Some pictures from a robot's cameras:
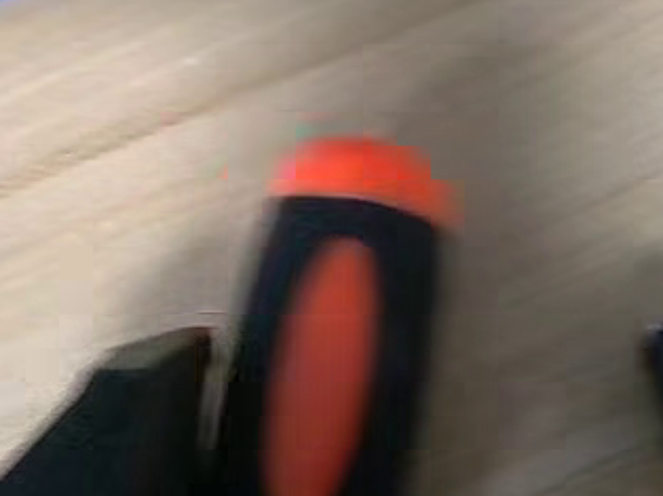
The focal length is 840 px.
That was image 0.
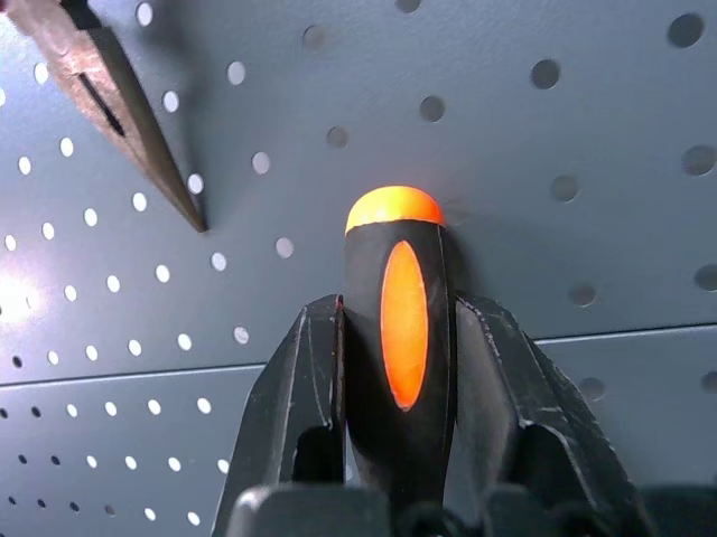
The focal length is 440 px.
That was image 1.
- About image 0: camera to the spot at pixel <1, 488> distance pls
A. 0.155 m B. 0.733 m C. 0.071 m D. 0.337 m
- C. 0.071 m
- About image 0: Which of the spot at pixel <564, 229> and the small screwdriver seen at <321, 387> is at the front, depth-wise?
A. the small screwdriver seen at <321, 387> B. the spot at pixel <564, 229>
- A. the small screwdriver seen at <321, 387>
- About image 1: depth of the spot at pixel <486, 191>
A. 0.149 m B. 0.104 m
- B. 0.104 m
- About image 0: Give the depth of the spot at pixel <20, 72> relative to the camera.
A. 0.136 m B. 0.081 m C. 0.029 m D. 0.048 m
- A. 0.136 m
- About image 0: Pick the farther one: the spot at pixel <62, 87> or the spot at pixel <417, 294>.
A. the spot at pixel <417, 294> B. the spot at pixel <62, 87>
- B. the spot at pixel <62, 87>
